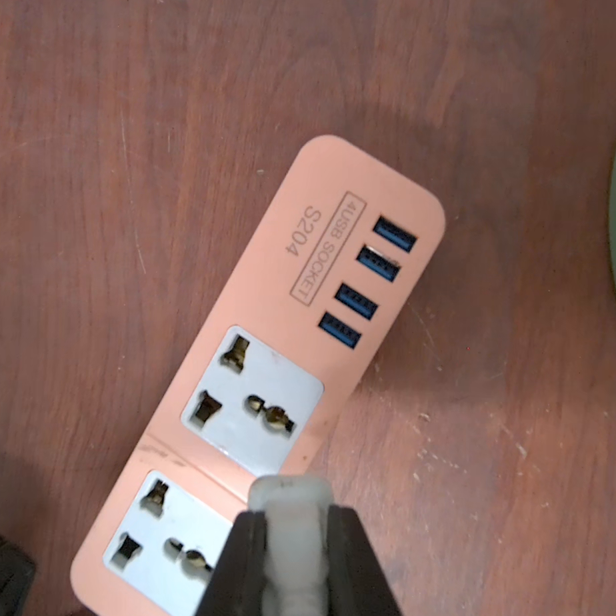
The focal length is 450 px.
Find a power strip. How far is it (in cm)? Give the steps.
Location: (345, 241)
Edge pixels: (183, 362), (322, 441)
Apparent span = sqrt((322 - 183)^2 + (441 - 362)^2) = 160 px
Real span: about 5.2 cm
Distance = focal length * real span / apparent span = 450 * 5.2 / 160 = 14.6 cm
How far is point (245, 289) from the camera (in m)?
0.15
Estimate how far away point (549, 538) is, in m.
0.16
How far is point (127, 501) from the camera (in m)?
0.15
